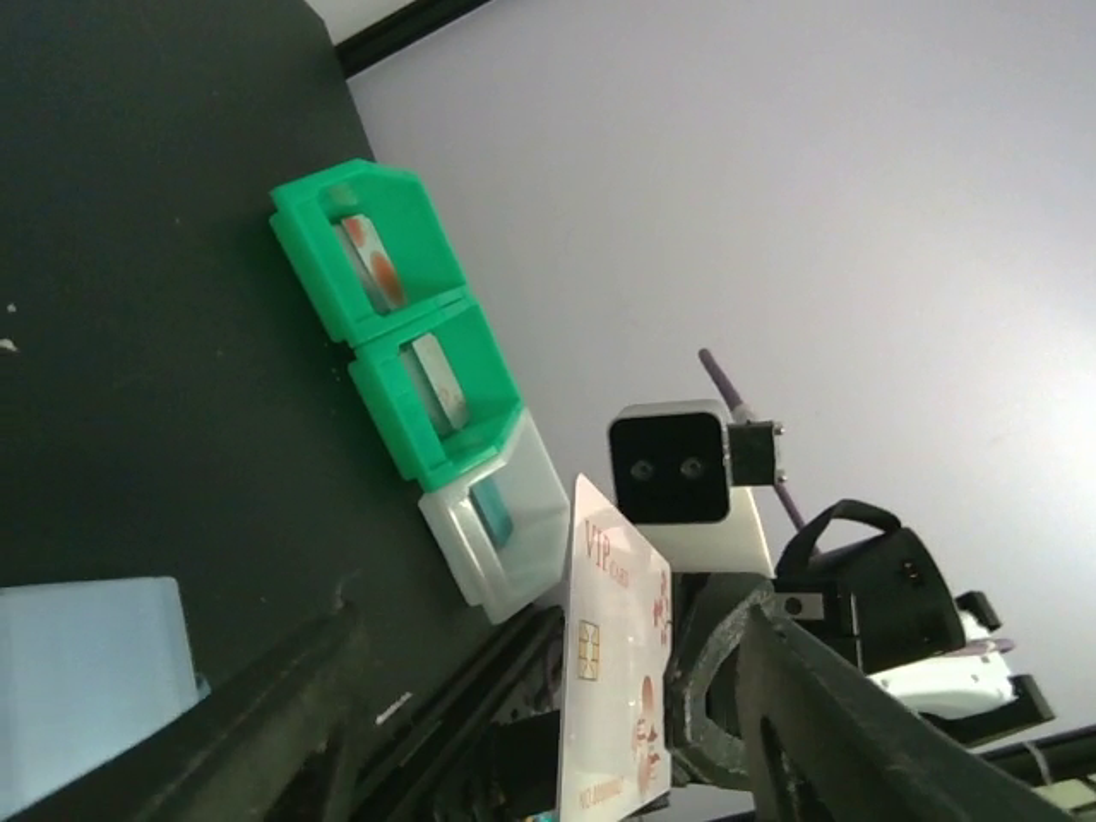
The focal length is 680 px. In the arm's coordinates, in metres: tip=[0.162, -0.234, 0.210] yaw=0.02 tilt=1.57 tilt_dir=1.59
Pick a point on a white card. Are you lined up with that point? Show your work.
White card: pixel (613, 761)
Spot straight below the gripper: left of the picture
Offset right in the picture ≈ 0.034 m
Offset up in the picture ≈ 0.007 m
Picture right, in the arm's axes = (cos(yaw), sin(yaw)) = (cos(0.02), sin(0.02)) = (1.000, 0.020)
Picture up, in the arm's axes = (-sin(yaw), cos(yaw)) = (-0.020, 1.000)
Move = offset right × picture right + offset up × picture up = 0.034 × (1.000, 0.020) + 0.007 × (-0.020, 1.000) = (0.034, 0.008) m
Goal = tip + move = (0.162, -0.234) + (0.034, 0.008) = (0.196, -0.226) m
Distance to move = √(0.034² + 0.008²) = 0.035 m
Lined up (within 0.02 m)? 0.035 ≥ 0.02, so no
